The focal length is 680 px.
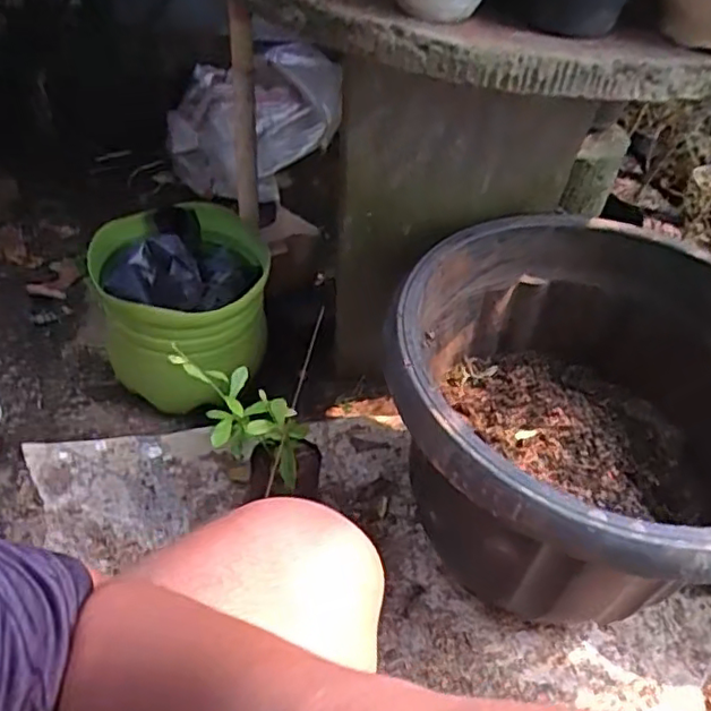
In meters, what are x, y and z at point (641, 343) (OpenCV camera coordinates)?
(0.405, -0.017, 0.967)

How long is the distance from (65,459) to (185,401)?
0.19 metres

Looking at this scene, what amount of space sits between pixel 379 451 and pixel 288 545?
0.61 meters

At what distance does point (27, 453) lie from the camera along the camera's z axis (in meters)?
0.98

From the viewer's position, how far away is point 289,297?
1.35m

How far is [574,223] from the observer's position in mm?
905

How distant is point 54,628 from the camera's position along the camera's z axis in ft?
0.99

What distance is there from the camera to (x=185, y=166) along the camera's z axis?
149.1cm

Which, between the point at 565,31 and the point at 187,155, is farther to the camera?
the point at 187,155

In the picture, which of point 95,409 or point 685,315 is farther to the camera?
point 95,409

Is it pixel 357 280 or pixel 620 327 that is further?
pixel 357 280

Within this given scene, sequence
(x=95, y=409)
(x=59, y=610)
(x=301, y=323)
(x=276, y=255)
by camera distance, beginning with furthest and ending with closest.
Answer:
(x=301, y=323), (x=276, y=255), (x=95, y=409), (x=59, y=610)

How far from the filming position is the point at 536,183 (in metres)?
0.89

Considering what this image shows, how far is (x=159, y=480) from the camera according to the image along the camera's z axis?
0.98 m

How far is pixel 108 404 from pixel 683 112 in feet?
3.80

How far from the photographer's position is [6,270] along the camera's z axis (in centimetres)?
128.0

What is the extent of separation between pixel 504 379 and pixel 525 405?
0.08 metres

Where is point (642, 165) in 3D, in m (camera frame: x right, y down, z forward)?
(0.620, -0.410, 1.475)

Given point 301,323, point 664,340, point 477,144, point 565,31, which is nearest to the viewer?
point 565,31

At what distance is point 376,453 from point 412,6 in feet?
2.08

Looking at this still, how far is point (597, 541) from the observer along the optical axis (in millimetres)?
574

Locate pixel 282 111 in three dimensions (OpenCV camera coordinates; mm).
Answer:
(-175, -584, 1635)

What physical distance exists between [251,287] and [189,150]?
2.635 feet
